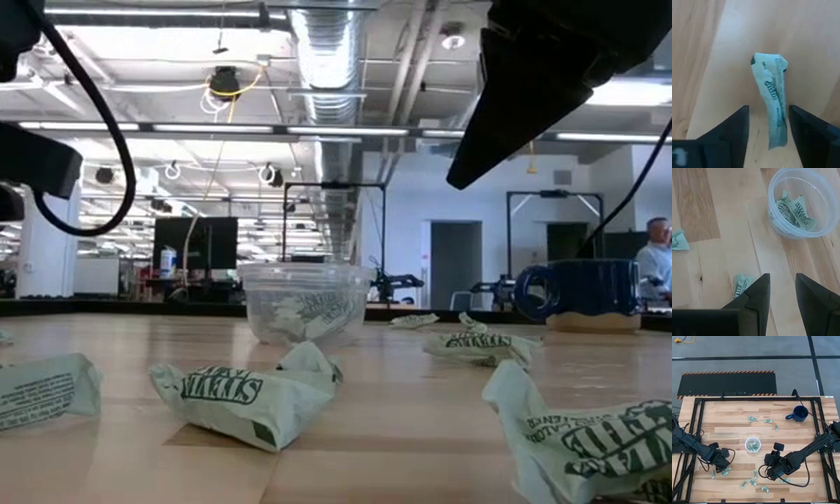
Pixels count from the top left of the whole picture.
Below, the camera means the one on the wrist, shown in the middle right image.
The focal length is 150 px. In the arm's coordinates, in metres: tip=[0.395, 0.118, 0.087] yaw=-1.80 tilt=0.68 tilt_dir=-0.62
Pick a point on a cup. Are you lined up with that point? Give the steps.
Cup: pixel (803, 202)
Going straight down, the gripper lands at: (753, 285)
Offset right in the image ~ 0.067 m
Offset up in the image ~ 0.125 m
Image right, in the arm's axes = (cos(yaw), sin(yaw)) = (cos(-1.80), sin(-1.80)) = (-0.227, -0.974)
Image up, in the arm's axes = (-sin(yaw), cos(yaw)) = (0.974, -0.227)
Move = offset right * image right + offset up * image up = 0.067 * (-0.227, -0.974) + 0.125 * (0.974, -0.227) = (0.107, -0.094) m
Target = tip + move = (0.395, 0.118) + (0.107, -0.094) = (0.502, 0.024) m
Distance to move = sqrt(0.107**2 + (-0.094)**2) = 0.142 m
Lined up (within 0.02 m)? 0.142 >= 0.02, so no
